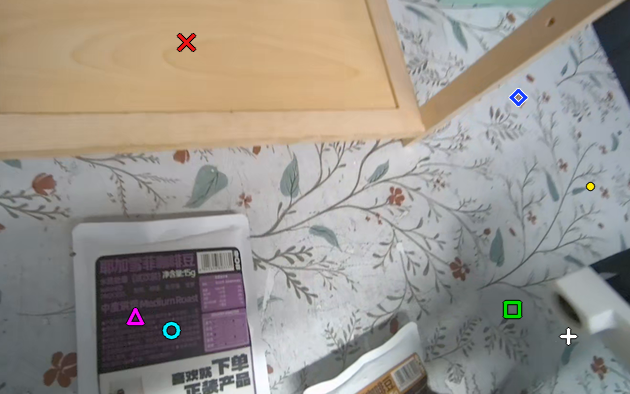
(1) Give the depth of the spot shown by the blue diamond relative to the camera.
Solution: About 38 cm.
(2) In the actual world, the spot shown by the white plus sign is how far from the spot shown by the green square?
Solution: About 6 cm.
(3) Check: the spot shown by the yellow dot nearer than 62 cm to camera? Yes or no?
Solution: Yes.
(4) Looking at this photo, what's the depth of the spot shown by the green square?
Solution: About 28 cm.
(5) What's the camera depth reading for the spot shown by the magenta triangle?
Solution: About 15 cm.
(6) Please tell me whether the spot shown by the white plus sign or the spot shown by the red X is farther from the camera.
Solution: The spot shown by the white plus sign.
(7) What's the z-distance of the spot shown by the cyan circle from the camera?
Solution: About 15 cm.
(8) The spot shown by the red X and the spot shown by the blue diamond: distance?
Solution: About 34 cm.
